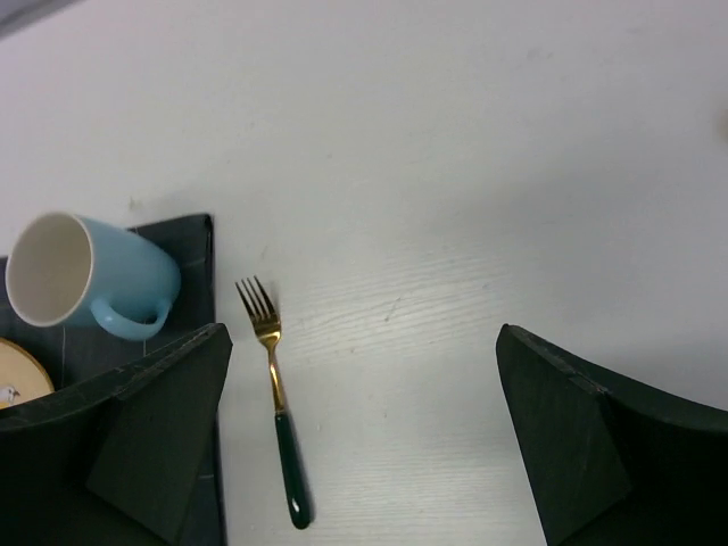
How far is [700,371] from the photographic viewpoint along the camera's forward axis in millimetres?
264

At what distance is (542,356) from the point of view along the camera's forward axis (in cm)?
11.0

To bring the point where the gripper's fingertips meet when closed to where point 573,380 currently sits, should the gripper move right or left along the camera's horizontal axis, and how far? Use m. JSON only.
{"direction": "right", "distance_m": 0.045}

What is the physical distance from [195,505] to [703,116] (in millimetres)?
458

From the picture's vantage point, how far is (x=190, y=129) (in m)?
0.416

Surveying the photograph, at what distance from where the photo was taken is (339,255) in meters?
0.349

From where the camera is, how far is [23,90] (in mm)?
500

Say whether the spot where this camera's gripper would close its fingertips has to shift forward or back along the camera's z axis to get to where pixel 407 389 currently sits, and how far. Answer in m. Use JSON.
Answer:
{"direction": "forward", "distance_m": 0.168}

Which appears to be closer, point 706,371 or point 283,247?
point 706,371

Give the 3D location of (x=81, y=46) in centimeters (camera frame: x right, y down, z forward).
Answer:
(-30.3, -24.4, 48.1)

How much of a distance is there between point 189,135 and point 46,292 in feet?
0.597

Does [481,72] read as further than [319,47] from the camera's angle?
No

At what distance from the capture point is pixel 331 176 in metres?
0.362

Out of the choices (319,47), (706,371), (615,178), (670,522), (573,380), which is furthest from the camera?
(319,47)

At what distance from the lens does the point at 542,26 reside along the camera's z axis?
0.325 m

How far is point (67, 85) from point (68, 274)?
0.851 ft

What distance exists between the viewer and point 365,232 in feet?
1.133

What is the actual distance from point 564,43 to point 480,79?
0.062 meters

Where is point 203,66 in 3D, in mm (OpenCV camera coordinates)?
(-149, -194, 423)

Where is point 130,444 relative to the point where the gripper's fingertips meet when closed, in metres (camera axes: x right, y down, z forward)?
(-0.046, 0.014, -0.060)

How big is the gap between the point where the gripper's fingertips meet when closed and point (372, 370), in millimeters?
186

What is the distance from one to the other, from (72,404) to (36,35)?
1.986ft

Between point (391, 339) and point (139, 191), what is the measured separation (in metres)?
0.282

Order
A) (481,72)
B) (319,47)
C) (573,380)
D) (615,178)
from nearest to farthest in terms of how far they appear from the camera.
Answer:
(573,380)
(615,178)
(481,72)
(319,47)

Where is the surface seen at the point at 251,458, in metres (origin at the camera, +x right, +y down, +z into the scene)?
(-0.084, 0.146, 0.347)

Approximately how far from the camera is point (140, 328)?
0.304 metres

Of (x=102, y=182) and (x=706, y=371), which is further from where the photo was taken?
(x=102, y=182)
